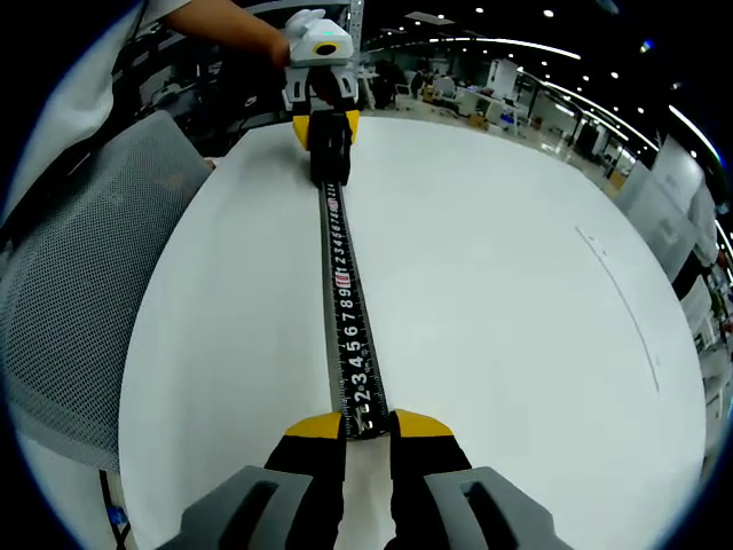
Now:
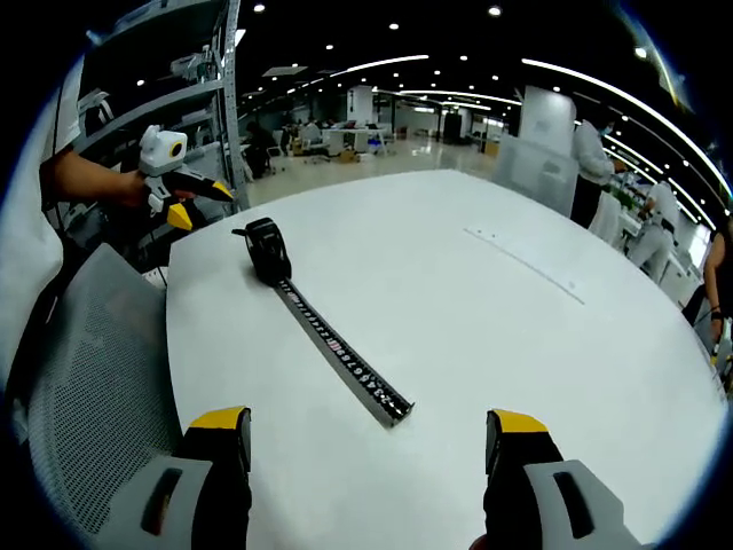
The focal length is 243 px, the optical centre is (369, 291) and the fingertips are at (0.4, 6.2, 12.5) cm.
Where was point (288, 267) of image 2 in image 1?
[345, 171]
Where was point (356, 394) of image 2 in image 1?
[329, 365]
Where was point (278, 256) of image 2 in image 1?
[338, 152]
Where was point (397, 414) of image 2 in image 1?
[363, 427]
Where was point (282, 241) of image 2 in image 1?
[349, 137]
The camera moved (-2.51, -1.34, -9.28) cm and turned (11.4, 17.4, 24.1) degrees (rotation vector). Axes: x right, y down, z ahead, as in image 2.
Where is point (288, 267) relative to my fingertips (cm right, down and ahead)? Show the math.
In image 1: (345, 171)
Lens distortion: small
Without the rotation = (345, 171) rotated by (-11.4, -17.4, -24.1) degrees = (232, 252)
Parallax in x = 232 − 288 = -56 px
Pixels from centre = 232 − 369 = -137 px
Depth = (focal length × move right − pixels from centre × move ahead) / parallax = (243 × (-2.51) − (-137) × (-9.28)) / (-56) = (-609.93 − 1271.36) / (-56) = -1881.29 / (-56) = 33.6 cm
Right of the camera ≈ -11.8 cm
Down from the camera ≈ -3.4 cm
Offset = (right, down, depth) − fingertips = (-11.8, -3.4, 33.6) − (0.4, 6.2, 12.5) = (-12.2, -9.6, 21.1) cm
Between the fingers? no
